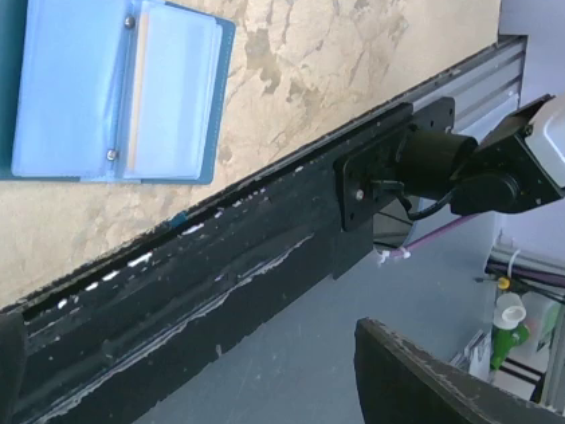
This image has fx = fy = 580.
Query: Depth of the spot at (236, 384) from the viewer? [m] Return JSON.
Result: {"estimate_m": 0.459}
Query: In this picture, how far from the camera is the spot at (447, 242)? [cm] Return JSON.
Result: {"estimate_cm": 72.1}
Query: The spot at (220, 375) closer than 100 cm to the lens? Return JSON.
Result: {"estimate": true}
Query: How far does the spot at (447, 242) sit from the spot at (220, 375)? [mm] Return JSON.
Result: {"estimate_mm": 383}
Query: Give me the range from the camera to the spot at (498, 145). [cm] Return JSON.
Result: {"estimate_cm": 46.3}
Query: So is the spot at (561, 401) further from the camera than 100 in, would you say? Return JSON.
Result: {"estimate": false}
